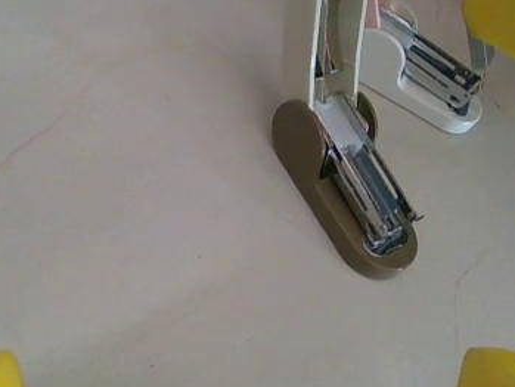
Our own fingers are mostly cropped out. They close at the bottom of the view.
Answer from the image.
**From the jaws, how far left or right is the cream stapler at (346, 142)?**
36 mm right.

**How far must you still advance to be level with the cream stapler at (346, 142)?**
107 mm.

